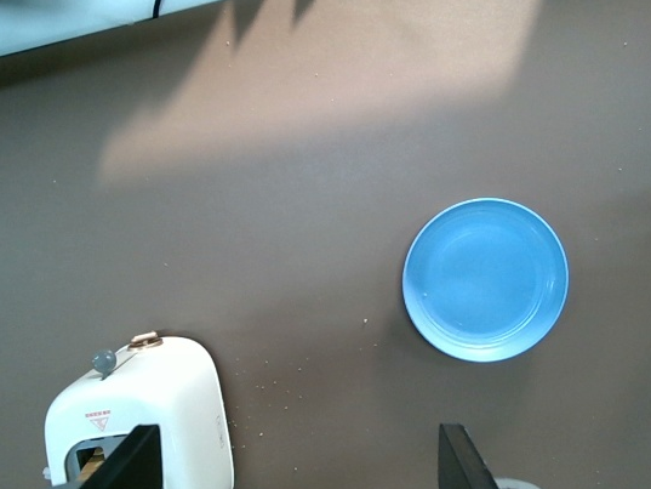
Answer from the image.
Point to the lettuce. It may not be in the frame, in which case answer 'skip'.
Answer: skip
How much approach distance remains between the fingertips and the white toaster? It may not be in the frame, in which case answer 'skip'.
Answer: 27.0 cm
